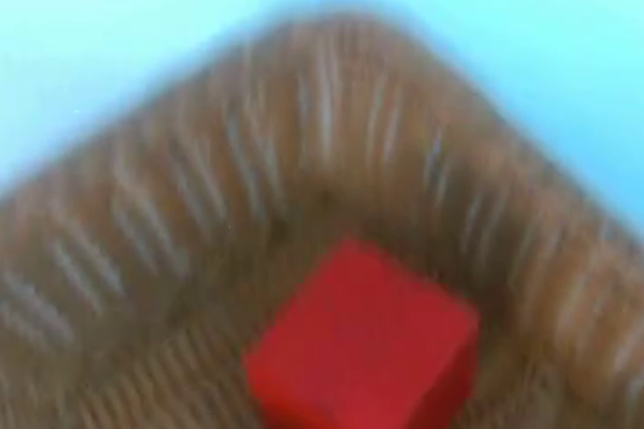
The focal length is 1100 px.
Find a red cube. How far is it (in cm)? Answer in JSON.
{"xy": [359, 374], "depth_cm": 31.0}
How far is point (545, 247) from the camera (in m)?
0.345
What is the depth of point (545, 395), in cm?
36.4
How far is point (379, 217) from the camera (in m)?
0.391
